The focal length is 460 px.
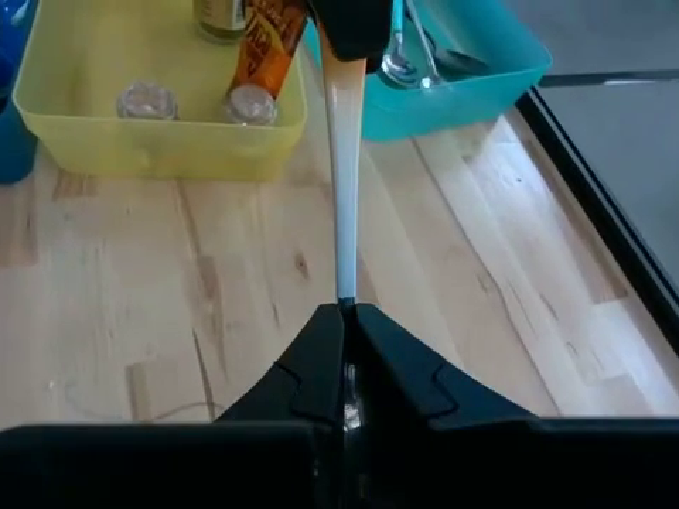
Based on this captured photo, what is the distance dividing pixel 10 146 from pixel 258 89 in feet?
0.549

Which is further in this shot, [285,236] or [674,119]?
[674,119]

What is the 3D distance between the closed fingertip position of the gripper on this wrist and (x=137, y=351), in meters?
0.217

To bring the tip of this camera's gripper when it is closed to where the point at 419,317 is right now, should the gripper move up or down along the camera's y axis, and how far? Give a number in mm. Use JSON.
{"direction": "down", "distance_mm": 28}

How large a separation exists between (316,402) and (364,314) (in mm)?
39

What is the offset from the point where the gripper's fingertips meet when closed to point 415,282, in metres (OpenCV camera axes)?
(0.053, 0.003, 0.244)

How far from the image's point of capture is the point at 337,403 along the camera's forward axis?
0.064m

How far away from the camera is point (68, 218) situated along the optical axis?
1.009ft

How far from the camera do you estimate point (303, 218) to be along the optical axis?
356mm

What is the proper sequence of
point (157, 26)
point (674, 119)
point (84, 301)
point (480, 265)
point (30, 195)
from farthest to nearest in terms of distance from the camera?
point (674, 119), point (157, 26), point (480, 265), point (30, 195), point (84, 301)

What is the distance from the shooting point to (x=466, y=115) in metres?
0.437

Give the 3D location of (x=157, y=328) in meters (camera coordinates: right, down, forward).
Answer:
(-0.117, 0.048, 0.288)

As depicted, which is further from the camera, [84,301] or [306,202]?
[306,202]

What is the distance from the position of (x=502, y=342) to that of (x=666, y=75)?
2593mm

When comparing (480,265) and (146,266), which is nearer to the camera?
(146,266)

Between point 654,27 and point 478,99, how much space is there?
9.115 feet

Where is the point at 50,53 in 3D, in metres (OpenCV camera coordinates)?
(-0.214, -0.149, 0.323)

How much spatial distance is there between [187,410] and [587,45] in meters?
2.603

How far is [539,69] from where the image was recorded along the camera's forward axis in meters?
0.414

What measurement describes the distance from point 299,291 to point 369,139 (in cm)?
16.7

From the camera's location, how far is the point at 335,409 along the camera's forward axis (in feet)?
0.204

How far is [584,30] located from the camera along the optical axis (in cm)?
231.4

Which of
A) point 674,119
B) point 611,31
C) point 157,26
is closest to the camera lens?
point 157,26

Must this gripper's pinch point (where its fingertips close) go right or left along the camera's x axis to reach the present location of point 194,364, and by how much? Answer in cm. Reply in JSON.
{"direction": "left", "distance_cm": 9.5}

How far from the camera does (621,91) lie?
6.985ft

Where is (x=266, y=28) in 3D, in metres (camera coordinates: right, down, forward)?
(-0.052, -0.160, 0.320)

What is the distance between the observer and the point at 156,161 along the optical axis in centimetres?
31.8
